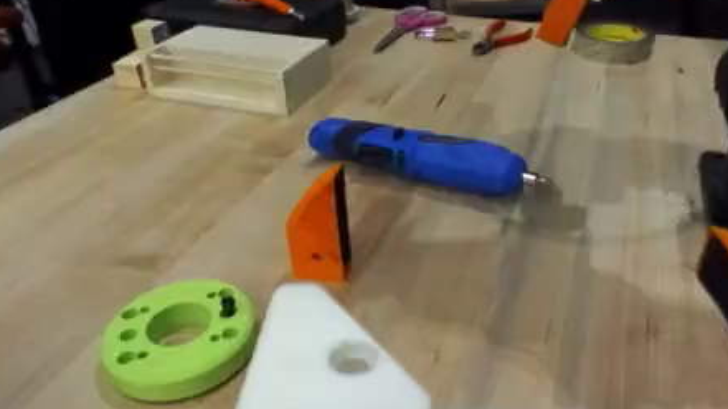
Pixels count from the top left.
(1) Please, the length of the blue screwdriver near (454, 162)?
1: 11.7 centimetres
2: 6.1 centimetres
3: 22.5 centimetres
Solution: 3: 22.5 centimetres
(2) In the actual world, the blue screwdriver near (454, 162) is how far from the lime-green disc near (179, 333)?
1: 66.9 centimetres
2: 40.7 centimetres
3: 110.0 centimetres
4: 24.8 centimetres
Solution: 4: 24.8 centimetres
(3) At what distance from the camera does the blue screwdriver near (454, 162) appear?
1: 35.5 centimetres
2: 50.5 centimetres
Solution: 2: 50.5 centimetres
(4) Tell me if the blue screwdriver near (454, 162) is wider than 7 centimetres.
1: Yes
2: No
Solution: 2: No
